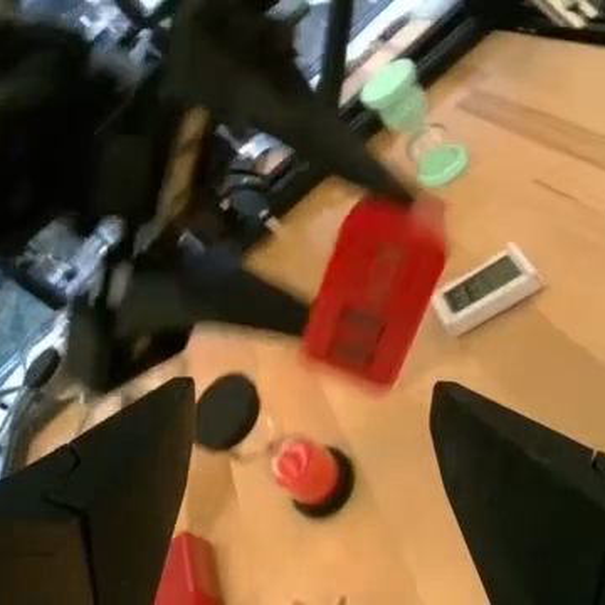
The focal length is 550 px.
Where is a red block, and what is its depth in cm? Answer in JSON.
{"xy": [375, 289], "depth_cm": 14.7}
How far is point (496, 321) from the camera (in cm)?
33.4
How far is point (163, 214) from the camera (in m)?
0.202
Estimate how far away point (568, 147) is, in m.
0.383
